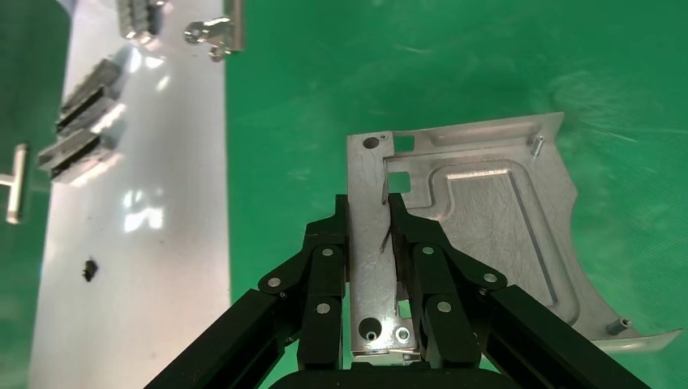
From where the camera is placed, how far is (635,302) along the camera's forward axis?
0.166 metres

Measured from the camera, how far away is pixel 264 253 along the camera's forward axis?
254 mm

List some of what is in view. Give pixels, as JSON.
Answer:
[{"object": "bracket", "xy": [479, 220]}]

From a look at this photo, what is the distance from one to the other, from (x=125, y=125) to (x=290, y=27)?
1.198ft

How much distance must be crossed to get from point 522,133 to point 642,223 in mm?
71

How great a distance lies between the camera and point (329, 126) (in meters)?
0.258

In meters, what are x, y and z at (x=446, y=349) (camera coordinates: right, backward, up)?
(0.024, -0.081, -0.035)

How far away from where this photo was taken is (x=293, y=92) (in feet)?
0.914

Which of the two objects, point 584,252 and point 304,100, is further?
point 304,100

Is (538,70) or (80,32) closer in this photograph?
(538,70)

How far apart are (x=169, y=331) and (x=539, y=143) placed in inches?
16.81

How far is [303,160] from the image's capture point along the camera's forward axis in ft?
0.852

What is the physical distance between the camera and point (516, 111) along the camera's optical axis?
0.208 meters

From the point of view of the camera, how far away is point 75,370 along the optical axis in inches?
18.41

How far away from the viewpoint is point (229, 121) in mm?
298

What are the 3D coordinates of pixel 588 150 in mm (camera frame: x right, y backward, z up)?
(131, -188, 26)

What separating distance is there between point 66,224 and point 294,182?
0.482 meters

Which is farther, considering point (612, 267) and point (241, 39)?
point (241, 39)
